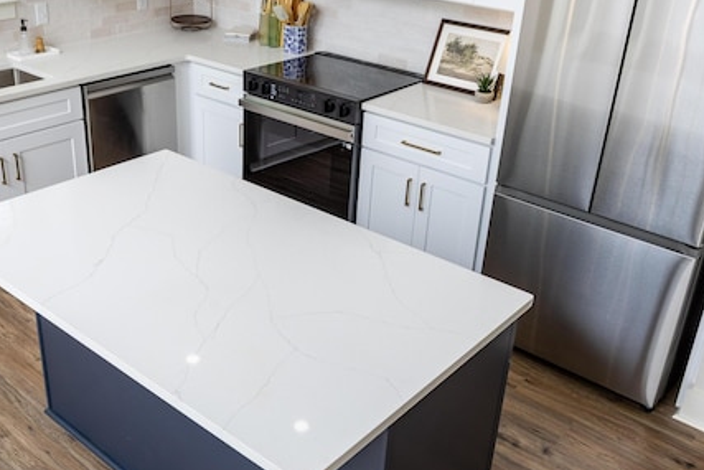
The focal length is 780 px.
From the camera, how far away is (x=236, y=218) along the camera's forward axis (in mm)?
2338

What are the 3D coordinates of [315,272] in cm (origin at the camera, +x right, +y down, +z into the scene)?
(-10, 10, 208)

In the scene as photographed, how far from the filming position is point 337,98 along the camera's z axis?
3476 millimetres

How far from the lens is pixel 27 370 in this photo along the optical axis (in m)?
2.98

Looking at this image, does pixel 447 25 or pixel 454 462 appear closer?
pixel 454 462

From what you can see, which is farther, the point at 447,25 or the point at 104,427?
the point at 447,25

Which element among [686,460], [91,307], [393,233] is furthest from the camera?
[393,233]

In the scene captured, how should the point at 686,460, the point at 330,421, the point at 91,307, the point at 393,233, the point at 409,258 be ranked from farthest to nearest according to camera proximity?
the point at 393,233
the point at 686,460
the point at 409,258
the point at 91,307
the point at 330,421

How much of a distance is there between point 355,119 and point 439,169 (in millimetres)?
444

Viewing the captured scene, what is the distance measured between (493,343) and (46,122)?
250 centimetres

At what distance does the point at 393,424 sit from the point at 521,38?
1.66 meters

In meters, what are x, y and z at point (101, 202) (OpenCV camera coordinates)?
(-0.78, -0.10, 2.38)

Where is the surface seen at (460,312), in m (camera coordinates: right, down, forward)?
(0.27, 0.19, 1.95)

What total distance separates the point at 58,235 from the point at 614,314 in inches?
77.6

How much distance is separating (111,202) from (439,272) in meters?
1.04

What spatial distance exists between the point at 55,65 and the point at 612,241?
2.74m

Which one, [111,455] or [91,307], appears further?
[111,455]

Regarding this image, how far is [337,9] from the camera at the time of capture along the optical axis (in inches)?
161

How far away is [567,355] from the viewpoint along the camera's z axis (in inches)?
123

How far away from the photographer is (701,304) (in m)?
2.94

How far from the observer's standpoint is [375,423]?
1554 millimetres

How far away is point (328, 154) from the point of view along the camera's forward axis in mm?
3632

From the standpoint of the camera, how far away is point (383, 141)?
3428mm
